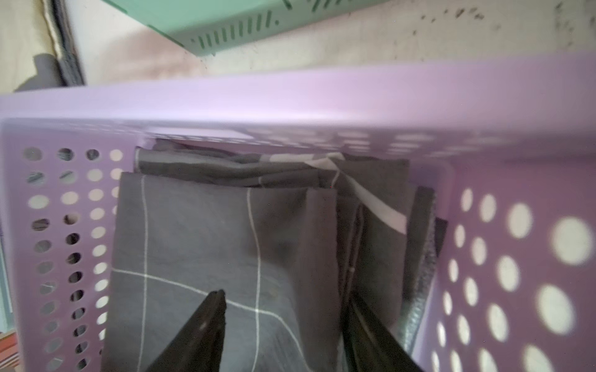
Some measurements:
Query: Looking through the wrist camera, do I go up or down to face the basket seen at (x=208, y=26) head-on?
A. down
B. up
Result: B.
Query: Is the basket seen at (x=208, y=26) to the gripper's left or to its right?
A. right
B. left
Result: B.
